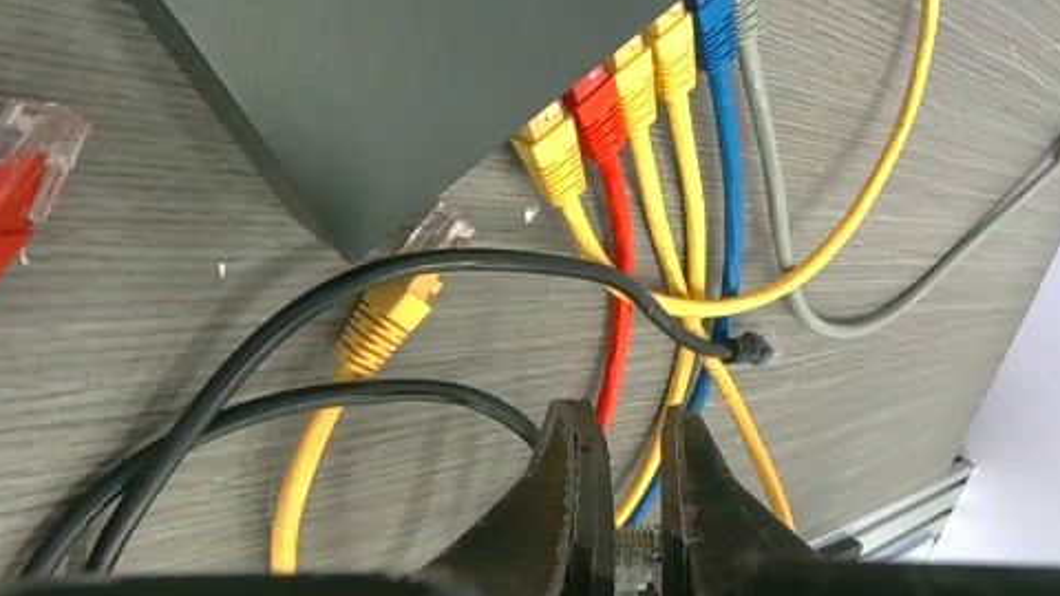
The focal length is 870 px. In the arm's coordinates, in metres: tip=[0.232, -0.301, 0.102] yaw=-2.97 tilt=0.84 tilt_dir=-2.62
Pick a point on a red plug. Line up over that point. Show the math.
Red plug: pixel (1, 195)
Spot straight below the gripper: (393, 270)
Gap right in the picture ≈ -0.061 m
Gap up in the picture ≈ 0.041 m
Picture right, in the arm's axes = (cos(yaw), sin(yaw)) = (cos(-2.97), sin(-2.97)) = (-0.985, -0.171)
Picture up, in the arm's axes = (-sin(yaw), cos(yaw)) = (0.171, -0.985)
Move = gap right × picture right + gap up × picture up = -0.061 × (-0.985, -0.171) + 0.041 × (0.171, -0.985) = (0.067, -0.030) m
New position = tip + move = (0.232, -0.301) + (0.067, -0.030) = (0.299, -0.331) m
Length of the move = √(0.067² + (-0.030)²) = 0.073 m
Already lined up (within 0.02 m)? 0.073 ≥ 0.02, so no
